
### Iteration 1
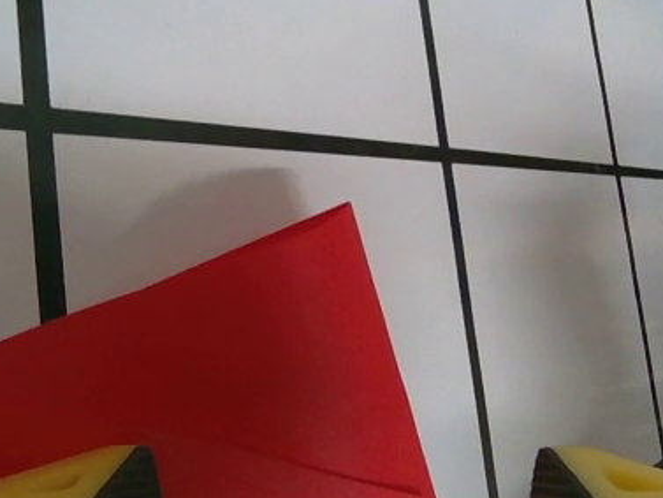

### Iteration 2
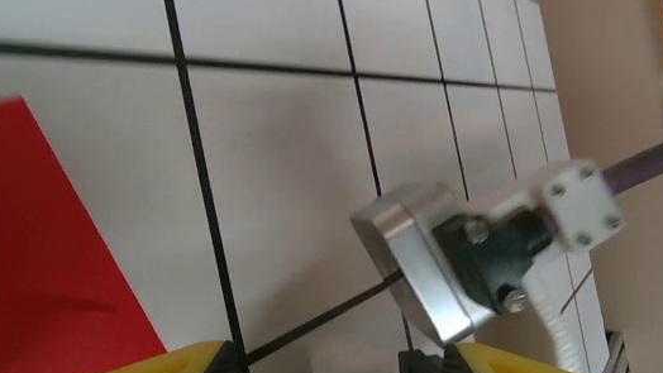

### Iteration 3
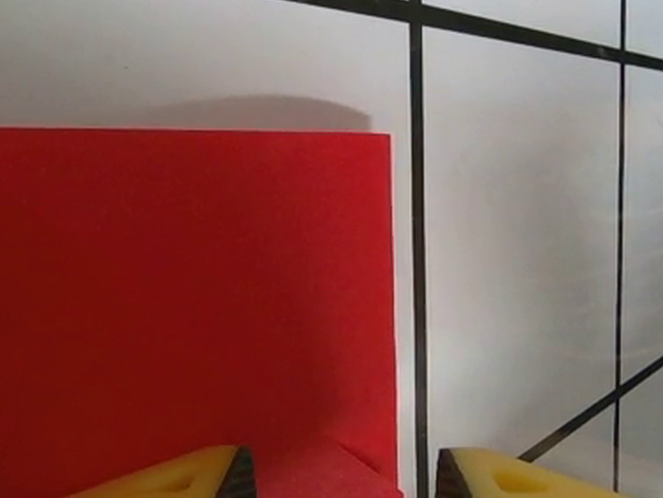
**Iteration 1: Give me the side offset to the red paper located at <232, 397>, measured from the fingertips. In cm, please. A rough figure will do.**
left: 2

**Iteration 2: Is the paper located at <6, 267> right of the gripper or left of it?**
left

